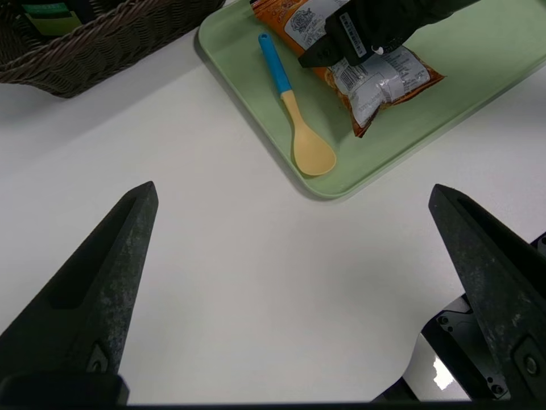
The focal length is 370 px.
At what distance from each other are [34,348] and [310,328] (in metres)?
0.305

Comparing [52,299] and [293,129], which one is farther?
[293,129]

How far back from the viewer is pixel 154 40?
0.414 metres

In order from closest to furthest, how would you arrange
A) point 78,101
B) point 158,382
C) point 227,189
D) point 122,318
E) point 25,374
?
point 25,374 → point 122,318 → point 158,382 → point 227,189 → point 78,101

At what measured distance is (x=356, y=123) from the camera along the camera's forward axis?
373 mm

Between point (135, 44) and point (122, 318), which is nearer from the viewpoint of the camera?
point (122, 318)

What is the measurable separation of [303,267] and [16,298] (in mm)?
286

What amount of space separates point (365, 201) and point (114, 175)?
268 mm

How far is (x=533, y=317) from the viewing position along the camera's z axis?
0.248ft

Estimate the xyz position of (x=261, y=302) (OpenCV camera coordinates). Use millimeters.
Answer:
(-11, 94, 353)

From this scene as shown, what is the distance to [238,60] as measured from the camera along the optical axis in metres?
0.425

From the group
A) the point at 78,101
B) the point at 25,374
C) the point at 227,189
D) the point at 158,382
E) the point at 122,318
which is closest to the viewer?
the point at 25,374

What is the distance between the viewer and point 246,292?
355mm

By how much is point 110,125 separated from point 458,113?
0.386 meters

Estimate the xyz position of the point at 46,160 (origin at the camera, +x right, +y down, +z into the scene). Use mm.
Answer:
(-250, -49, 397)

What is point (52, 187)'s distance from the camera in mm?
388

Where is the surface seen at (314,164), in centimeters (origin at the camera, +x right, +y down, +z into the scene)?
(4.3, -4.1, 38.2)

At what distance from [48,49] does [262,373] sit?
35.0 cm

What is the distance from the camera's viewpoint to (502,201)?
378 millimetres

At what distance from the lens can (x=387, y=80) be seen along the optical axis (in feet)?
1.156

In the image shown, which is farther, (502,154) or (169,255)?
(502,154)

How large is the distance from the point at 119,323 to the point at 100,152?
1.162ft

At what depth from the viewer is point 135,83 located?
0.423m
